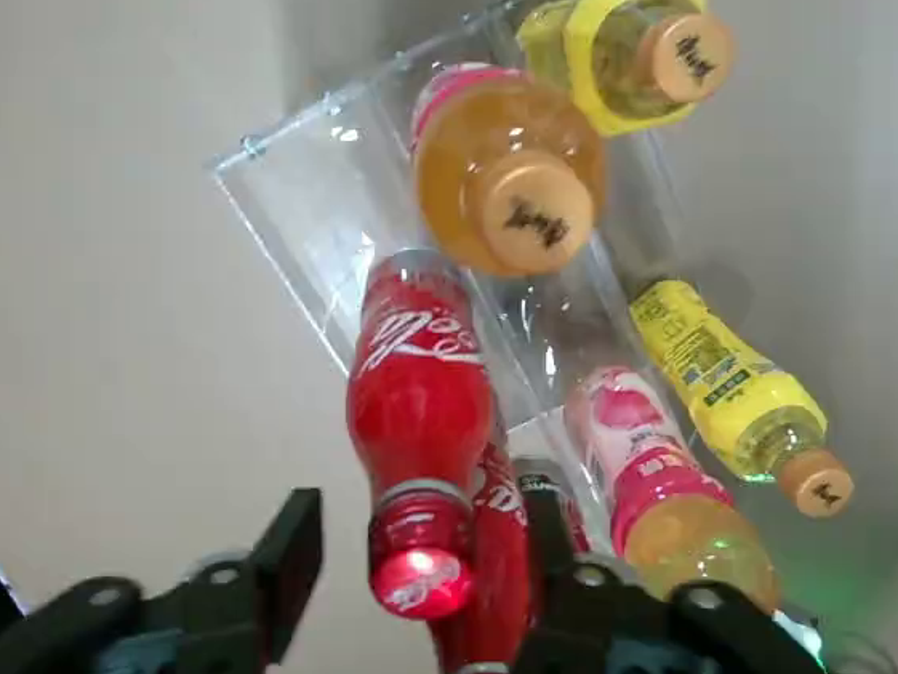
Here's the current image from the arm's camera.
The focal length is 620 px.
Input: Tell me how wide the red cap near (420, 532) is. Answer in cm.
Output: approximately 2.5 centimetres
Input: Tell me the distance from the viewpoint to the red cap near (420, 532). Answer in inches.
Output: approximately 6.0 inches
